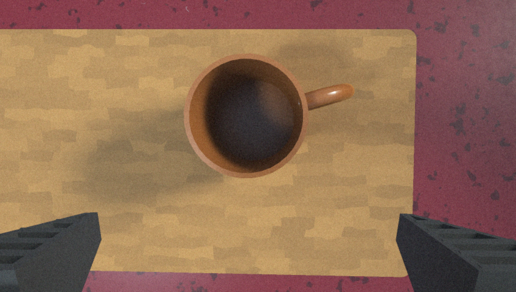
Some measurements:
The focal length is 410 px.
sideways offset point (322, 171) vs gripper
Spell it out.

Six centimetres to the right

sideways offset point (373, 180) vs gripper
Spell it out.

Ten centimetres to the right

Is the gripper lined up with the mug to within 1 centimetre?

No

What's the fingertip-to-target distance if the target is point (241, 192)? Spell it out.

Twenty-one centimetres

